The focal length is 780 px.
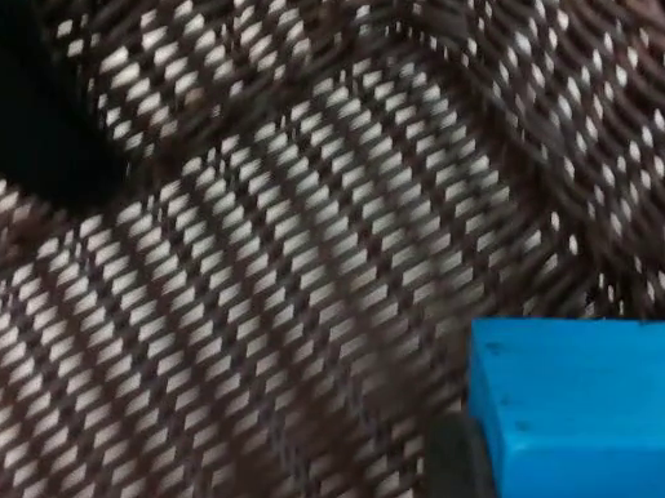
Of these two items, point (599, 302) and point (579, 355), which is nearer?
point (579, 355)

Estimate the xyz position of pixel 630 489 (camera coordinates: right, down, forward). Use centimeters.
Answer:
(3.5, 2.9, 9.3)

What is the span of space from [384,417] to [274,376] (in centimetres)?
3.7

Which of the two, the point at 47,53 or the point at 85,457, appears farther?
the point at 85,457

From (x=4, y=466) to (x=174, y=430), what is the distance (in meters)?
0.054

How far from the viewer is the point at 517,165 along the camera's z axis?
10.46 inches

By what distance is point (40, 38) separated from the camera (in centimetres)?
19.4

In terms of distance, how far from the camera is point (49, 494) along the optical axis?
0.246 metres

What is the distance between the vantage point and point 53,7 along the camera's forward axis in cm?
20.8

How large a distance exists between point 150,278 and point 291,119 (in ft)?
0.245

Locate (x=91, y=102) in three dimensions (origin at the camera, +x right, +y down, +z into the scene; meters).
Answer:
(-0.074, -0.045, 0.243)

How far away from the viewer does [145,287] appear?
0.266 metres

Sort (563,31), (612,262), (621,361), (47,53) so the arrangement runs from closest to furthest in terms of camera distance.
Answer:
(621,361)
(47,53)
(563,31)
(612,262)

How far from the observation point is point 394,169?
27.2 centimetres

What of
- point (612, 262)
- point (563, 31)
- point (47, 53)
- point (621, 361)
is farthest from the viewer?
point (612, 262)

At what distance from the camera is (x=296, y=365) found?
0.252 metres

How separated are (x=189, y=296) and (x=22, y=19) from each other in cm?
10.7

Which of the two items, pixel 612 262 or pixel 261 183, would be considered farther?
pixel 261 183

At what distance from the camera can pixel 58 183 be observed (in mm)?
227

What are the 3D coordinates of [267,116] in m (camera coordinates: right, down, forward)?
(-0.023, -0.047, 0.282)

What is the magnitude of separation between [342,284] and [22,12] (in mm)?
125

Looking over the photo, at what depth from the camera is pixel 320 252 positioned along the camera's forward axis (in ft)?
0.866

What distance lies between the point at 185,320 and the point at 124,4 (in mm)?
100
